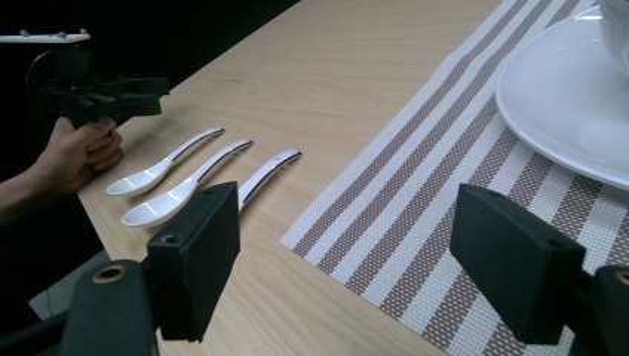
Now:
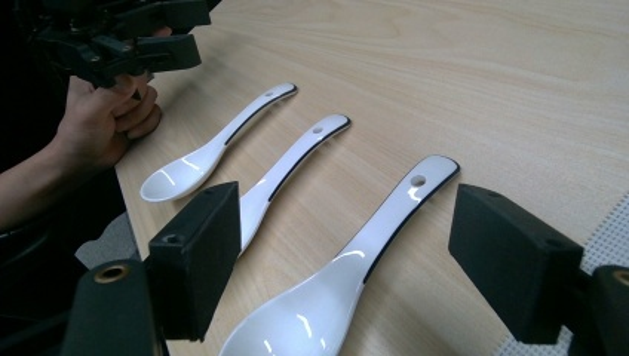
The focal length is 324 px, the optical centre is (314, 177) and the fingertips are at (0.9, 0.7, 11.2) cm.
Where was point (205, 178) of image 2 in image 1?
[156, 183]
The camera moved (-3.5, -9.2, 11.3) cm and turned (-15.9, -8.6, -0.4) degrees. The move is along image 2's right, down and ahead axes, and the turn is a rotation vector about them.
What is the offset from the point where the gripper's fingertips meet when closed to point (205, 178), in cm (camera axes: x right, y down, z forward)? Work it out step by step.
In image 1: (156, 183)
Lens distortion: small
Corrected for the turn = (156, 183) rotated by (15.9, 8.6, 0.4) degrees = (209, 92)
Shift in y = 92 - 178 = -86 px
Pixels from centre = 92 - 177 = -85 px
Depth = (focal length · move down - pixels from centre · move ahead) / shift = (324 · (-9.2) - (-85) · 11.3) / (-86) = (-2980.8 - (-960.5)) / (-86) = -2020.3 / (-86) = 23.5 cm
Right of the camera = (x - centre x) · depth / focal length = (205 - 314) · 23.5 / 324 = -7.9 cm
Down from the camera = (y - centre y) · depth / focal length = (178 - 177) · 23.5 / 324 = 0.1 cm
From the fingertips = (right, down, depth) - fingertips = (-7.9, 0.1, 23.5) - (0.9, 0.7, 11.2) = (-8.8, -0.6, 12.3) cm
Between the fingers? no
